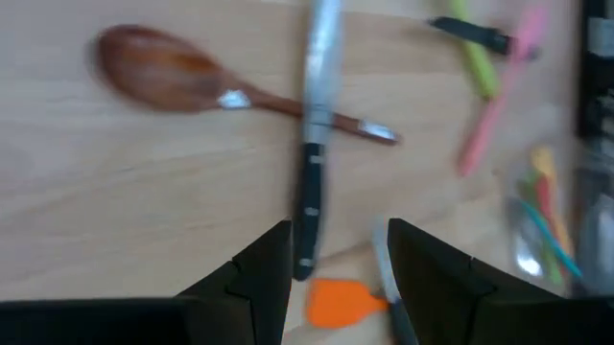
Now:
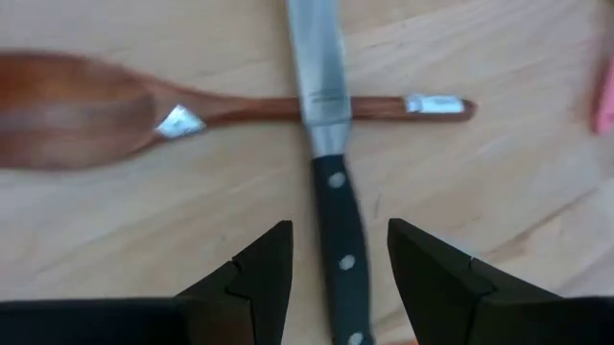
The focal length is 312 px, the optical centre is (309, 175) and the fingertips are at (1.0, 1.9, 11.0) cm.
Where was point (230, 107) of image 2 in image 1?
[265, 99]
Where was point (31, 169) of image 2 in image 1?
[135, 104]
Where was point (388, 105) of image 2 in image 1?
[352, 123]
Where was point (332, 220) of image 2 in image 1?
[308, 183]
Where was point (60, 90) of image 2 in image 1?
[167, 58]
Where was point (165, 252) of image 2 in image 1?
[198, 181]
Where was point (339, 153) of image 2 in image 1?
[320, 144]
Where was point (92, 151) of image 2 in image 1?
[174, 102]
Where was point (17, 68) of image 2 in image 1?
[147, 39]
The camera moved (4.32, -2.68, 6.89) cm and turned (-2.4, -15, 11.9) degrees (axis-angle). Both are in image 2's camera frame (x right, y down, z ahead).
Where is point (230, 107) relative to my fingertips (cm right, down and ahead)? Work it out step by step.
Same point in image 1: (265, 99)
Lens distortion: small
With the camera's turn undone = (265, 99) rotated by (2.4, 15, -11.9) degrees = (330, 88)
Shift in x = 330 - 230 = 100 px
Pixels from centre = 330 - 309 = 21 px
Depth = (focal length * move right - pixels from centre * move ahead) / shift = (312 * 4.32 - 21 * 6.89) / 100 = (1347.84 - 144.69) / 100 = 1203.15 / 100 = 12.0 cm
Right of the camera = (x - centre x) * depth / focal length = (230 - 309) * 12.0 / 312 = -3.0 cm
Down from the camera = (y - centre y) * depth / focal length = (107 - 175) * 12.0 / 312 = -2.6 cm
From the fingertips = (right, down, depth) - fingertips = (-3.0, -2.6, 12.0) - (1.0, 1.9, 11.0) = (-4.0, -4.5, 1.0) cm
Would the fingertips close on that exact spot? no
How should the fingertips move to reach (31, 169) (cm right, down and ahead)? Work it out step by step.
Same point in image 1: (135, 104)
Lens distortion: small
With the camera's turn undone = (135, 104) rotated by (2.4, 15, -11.9) degrees = (218, 124)
Shift in x = 218 - 31 = 187 px
Pixels from centre = 218 - 309 = -91 px
Depth = (focal length * move right - pixels from centre * move ahead) / shift = (312 * 4.32 - (-91) * 6.89) / 187 = (1347.84 - (-626.99)) / 187 = 1974.83 / 187 = 10.6 cm
Right of the camera ~ -9.6 cm
Down from the camera ~ -0.2 cm
From the fingertips = (right, down, depth) - fingertips = (-9.6, -0.2, 10.6) - (1.0, 1.9, 11.0) = (-10.6, -2.1, -0.4) cm
Would the fingertips close on that exact spot? no
